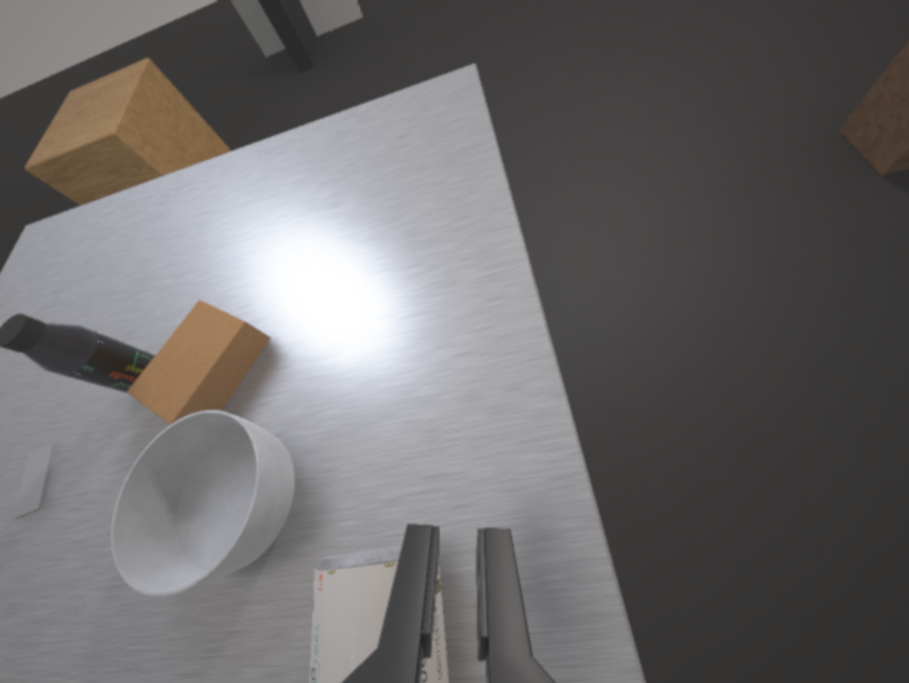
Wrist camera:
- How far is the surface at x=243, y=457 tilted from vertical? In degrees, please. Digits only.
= 90
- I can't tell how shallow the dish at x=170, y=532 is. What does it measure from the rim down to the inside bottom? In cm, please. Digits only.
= 4.4
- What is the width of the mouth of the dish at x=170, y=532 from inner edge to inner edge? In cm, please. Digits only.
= 12.2
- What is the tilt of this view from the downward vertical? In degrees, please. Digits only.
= 29
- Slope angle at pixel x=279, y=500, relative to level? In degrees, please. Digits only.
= 81
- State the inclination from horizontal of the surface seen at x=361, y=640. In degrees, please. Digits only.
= 11
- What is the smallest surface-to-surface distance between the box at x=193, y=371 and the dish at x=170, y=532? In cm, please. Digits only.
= 1.4
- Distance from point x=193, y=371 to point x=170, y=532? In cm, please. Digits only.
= 13.7
